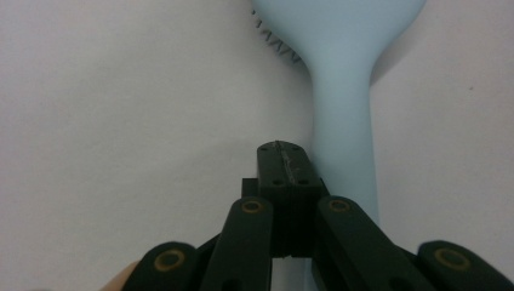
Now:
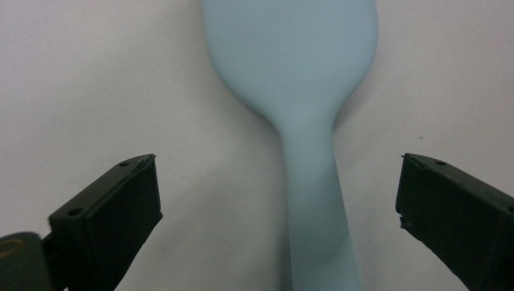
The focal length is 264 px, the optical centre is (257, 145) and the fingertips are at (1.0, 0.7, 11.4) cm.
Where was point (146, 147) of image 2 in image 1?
[171, 104]
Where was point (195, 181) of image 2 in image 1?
[226, 139]
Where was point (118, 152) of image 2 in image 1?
[141, 110]
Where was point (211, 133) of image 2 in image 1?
[241, 88]
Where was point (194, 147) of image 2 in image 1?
[223, 103]
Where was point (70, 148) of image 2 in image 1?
[90, 108]
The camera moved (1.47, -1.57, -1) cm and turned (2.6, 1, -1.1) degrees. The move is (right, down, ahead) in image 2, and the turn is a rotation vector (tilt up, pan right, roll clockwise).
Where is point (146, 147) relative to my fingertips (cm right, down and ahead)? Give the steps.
In image 1: (171, 104)
Lens distortion: small
With the camera's turn undone = (171, 104) rotated by (-2.6, -1, 1.1) degrees = (167, 114)
Disparity in y = 114 - 147 = -33 px
Pixels from centre = 114 - 145 = -31 px
Depth = (focal length · move down - pixels from centre · move ahead) / disparity = (264 · (-1.57) - (-31) · (-1)) / (-33) = (-414.48 - 31) / (-33) = -445.48 / (-33) = 13.5 cm
Right of the camera = (x - centre x) · depth / focal length = (146 - 257) · 13.5 / 264 = -5.7 cm
Down from the camera = (y - centre y) · depth / focal length = (147 - 145) · 13.5 / 264 = 0.1 cm
Offset = (right, down, depth) - fingertips = (-5.7, 0.1, 13.5) - (1.0, 0.7, 11.4) = (-6.7, -0.6, 2.1) cm
If I closed now, would that point be between the fingertips? no
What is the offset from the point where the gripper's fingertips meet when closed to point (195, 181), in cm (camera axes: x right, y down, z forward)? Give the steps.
In image 1: (226, 139)
Lens distortion: small
With the camera's turn undone = (226, 139) rotated by (-2.6, -1, 1.1) degrees = (221, 150)
Disparity in y = 150 - 181 = -31 px
Pixels from centre = 150 - 145 = 5 px
Depth = (focal length · move down - pixels from centre · move ahead) / disparity = (264 · (-1.57) - 5 · (-1)) / (-31) = (-414.48 - (-5)) / (-31) = -409.48 / (-31) = 13.2 cm
Right of the camera = (x - centre x) · depth / focal length = (195 - 257) · 13.2 / 264 = -3.1 cm
Down from the camera = (y - centre y) · depth / focal length = (181 - 145) · 13.2 / 264 = 1.8 cm
Offset = (right, down, depth) - fingertips = (-3.1, 1.8, 13.2) - (1.0, 0.7, 11.4) = (-4.1, 1.1, 1.8) cm
If I closed now, would that point be between the fingertips? maybe
